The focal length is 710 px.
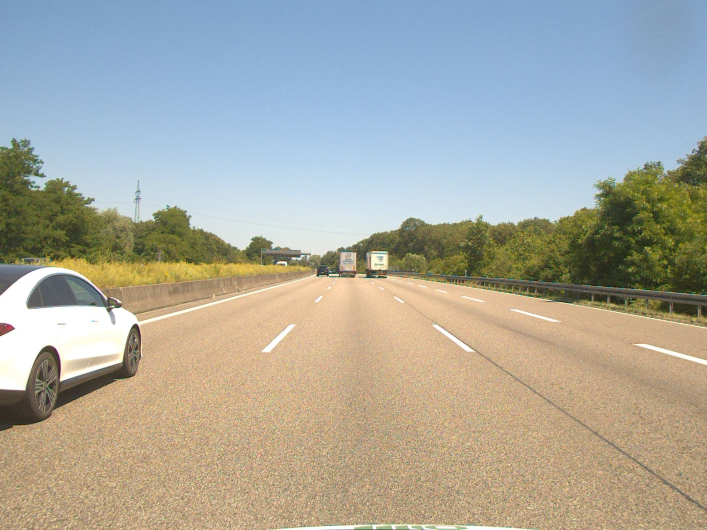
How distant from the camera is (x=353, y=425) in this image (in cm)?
688

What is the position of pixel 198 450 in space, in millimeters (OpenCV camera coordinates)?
(-1262, 1447, 5872)

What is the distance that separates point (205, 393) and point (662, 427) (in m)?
5.04

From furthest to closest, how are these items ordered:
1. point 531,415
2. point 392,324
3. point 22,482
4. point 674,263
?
1. point 674,263
2. point 392,324
3. point 531,415
4. point 22,482

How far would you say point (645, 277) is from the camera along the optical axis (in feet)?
100

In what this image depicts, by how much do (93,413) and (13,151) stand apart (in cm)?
6509

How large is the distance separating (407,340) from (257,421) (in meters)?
7.97

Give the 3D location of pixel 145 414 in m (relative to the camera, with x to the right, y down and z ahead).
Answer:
(-2.12, 1.46, 7.36)

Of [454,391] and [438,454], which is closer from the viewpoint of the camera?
[438,454]

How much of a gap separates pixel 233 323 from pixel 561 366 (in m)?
9.85

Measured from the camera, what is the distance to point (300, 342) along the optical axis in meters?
14.1

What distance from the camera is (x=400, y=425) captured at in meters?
6.93

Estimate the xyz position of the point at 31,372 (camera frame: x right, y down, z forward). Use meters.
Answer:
(-3.03, 0.97, 6.81)

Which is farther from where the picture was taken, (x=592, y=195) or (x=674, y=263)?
(x=592, y=195)

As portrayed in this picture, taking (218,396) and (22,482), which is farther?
(218,396)

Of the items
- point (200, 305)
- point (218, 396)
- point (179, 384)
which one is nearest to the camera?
point (218, 396)

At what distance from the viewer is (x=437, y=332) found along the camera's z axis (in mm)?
16536

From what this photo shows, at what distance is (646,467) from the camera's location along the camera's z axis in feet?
17.9

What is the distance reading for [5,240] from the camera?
212 ft

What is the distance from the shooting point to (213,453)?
5.83 metres

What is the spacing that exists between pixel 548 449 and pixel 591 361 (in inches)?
243

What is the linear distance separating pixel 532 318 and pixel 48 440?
17145 mm

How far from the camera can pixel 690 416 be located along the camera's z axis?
7.32 meters
